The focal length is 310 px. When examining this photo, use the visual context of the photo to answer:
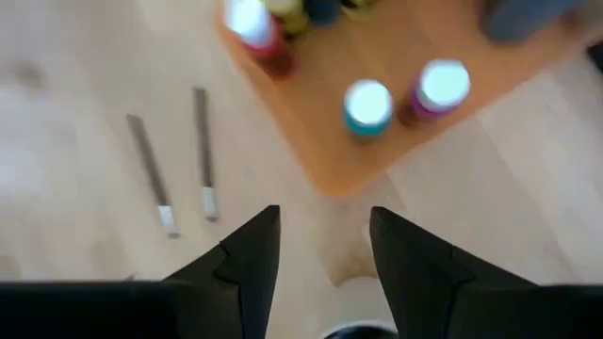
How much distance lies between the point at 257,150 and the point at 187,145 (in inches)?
3.00

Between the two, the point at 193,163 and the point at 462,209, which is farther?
the point at 193,163

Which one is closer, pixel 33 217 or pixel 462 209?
pixel 462 209

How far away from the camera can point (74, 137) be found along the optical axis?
0.344 m

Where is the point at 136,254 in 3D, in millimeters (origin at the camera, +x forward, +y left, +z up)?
(329, 177, -94)

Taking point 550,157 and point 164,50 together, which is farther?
point 164,50

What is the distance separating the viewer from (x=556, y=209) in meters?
0.258

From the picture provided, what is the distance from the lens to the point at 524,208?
0.862 ft

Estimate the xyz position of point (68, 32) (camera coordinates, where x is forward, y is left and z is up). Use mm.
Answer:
(346, 265, 155)

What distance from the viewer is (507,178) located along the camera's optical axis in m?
0.265

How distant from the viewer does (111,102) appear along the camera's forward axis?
336 millimetres

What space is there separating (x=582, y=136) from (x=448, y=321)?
0.949ft

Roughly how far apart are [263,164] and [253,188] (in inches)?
1.04

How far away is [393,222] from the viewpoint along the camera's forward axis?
8.9cm

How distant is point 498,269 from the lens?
0.063 meters

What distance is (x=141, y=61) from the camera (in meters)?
0.329

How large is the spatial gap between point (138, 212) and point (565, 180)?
1.340 feet

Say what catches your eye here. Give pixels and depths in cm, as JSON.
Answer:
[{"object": "teal bottle", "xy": [367, 106], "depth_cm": 18.9}]
